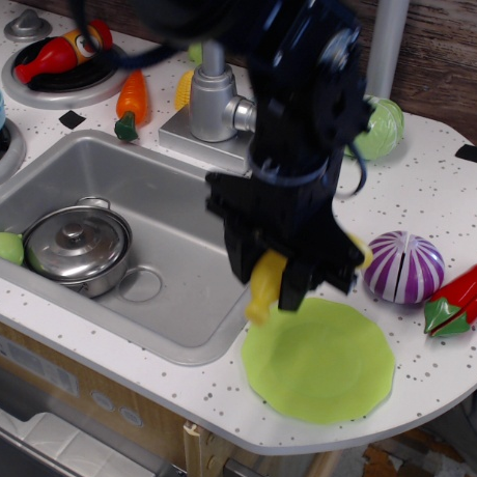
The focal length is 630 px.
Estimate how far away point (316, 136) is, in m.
0.29
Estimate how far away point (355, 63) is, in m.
0.26
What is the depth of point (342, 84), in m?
0.26
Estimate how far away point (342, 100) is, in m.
0.27
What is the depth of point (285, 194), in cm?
31.2
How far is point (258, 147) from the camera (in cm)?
30.6
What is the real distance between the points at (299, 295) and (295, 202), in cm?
6.7
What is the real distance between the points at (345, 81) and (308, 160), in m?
0.05
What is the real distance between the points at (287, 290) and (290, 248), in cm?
2.7
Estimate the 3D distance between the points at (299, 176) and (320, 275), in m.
0.07
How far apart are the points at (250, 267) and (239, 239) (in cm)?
3.9
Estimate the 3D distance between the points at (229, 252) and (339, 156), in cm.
9.1
